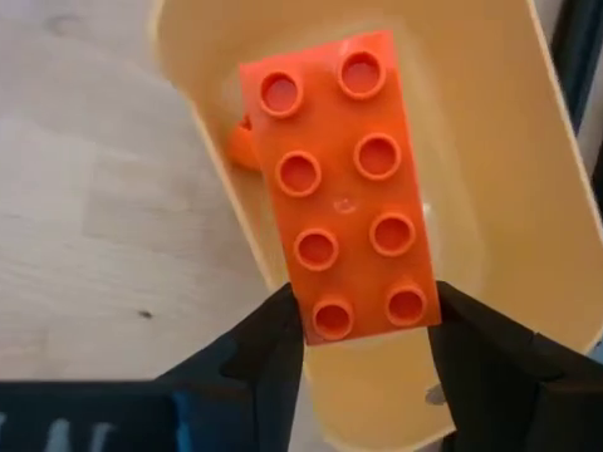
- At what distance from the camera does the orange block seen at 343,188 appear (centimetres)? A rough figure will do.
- 8 centimetres
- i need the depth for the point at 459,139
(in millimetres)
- 225 millimetres
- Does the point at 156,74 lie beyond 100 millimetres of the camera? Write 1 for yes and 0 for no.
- 1
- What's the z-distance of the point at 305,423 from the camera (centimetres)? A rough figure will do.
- 24 centimetres
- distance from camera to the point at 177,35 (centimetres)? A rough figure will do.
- 15 centimetres
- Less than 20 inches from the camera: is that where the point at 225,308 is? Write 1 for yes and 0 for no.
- 1
